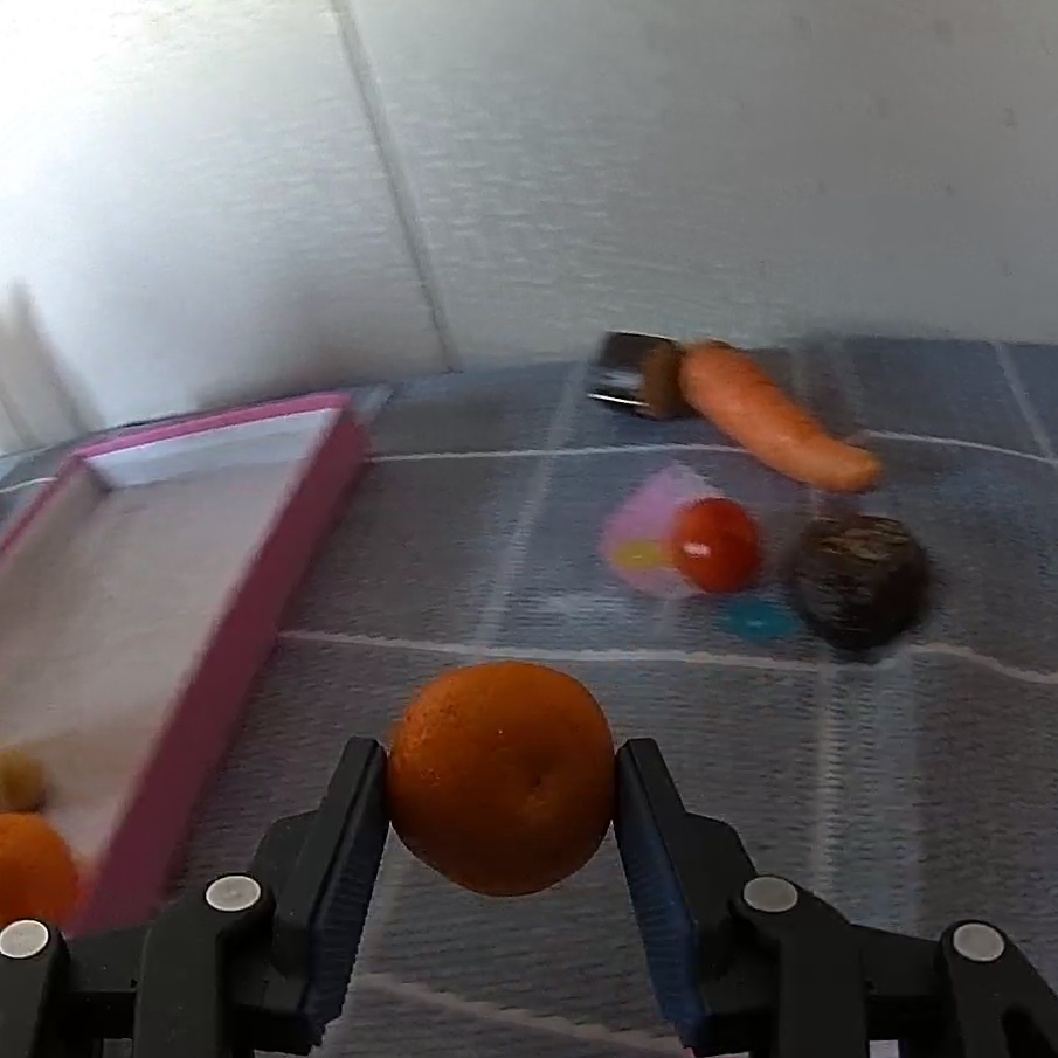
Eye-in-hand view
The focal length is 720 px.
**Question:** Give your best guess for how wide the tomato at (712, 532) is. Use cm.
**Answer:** I'd say 2.8 centimetres.

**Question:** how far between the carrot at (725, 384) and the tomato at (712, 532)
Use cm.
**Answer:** That's roughly 8.2 centimetres.

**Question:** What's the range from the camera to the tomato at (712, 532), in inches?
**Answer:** It's roughly 8.0 inches from the lens.

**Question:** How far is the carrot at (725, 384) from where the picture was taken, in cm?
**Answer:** The camera is 25.6 centimetres from the carrot at (725, 384).

